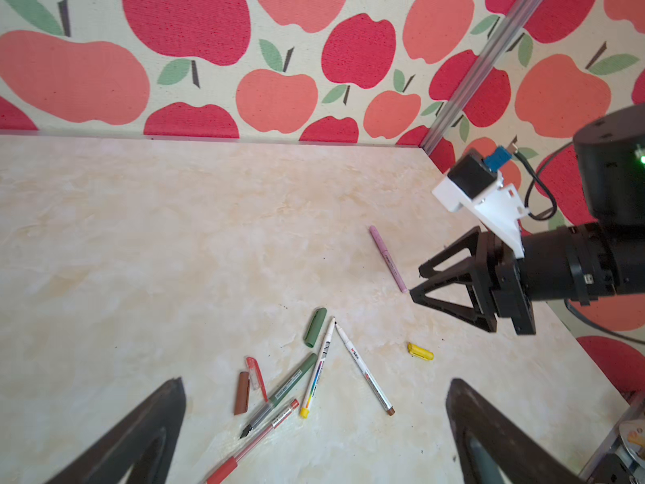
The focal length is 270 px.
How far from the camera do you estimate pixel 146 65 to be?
442 millimetres

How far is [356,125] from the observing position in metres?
0.733

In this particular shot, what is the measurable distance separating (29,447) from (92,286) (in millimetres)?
151

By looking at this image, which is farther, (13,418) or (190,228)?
(190,228)

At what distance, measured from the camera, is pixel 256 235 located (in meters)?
0.454

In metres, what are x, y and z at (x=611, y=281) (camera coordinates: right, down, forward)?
(0.216, 0.027, 0.210)

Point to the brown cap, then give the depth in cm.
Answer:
[242,393], 31.3 cm

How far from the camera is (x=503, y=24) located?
0.671 m

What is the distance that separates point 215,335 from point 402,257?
1.211ft

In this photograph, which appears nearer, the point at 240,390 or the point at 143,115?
the point at 240,390

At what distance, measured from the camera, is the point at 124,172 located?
433 millimetres

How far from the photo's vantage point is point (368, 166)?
69.3 cm

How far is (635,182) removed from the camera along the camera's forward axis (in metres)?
0.174

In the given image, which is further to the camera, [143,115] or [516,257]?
[143,115]

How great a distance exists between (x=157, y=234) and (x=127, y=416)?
0.377 meters

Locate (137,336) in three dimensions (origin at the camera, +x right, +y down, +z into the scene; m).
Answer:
(-0.219, 0.104, 0.315)

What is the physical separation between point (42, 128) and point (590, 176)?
72.1 cm

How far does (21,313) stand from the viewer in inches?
11.35
